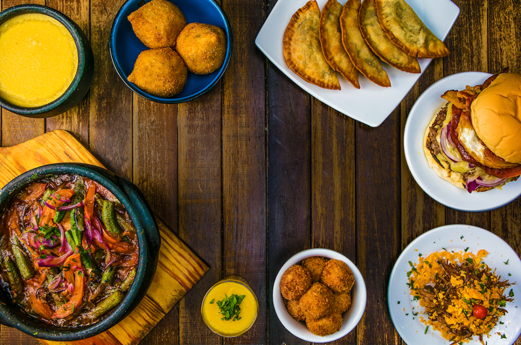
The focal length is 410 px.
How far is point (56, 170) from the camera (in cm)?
50.3
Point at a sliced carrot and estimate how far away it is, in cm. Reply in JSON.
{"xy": [73, 299], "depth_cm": 51.6}
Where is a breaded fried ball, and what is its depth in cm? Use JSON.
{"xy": [159, 72], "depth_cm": 56.9}
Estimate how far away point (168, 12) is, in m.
0.578
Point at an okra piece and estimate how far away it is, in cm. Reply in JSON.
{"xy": [13, 277], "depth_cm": 52.1}
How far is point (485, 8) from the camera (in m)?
0.681
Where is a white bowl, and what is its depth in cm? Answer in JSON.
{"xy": [347, 316], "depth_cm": 62.7}
